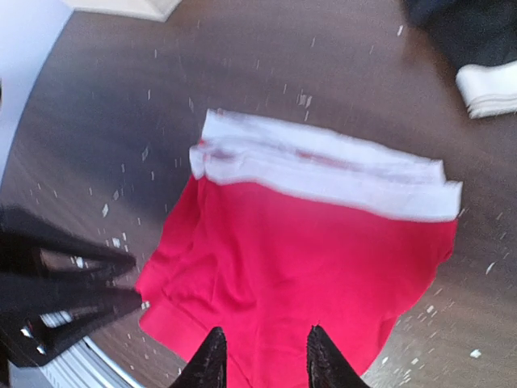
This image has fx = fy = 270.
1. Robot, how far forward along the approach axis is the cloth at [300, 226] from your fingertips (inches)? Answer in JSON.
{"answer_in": 3.9}
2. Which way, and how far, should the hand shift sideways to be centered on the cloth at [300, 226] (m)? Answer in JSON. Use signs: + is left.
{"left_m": -0.025}
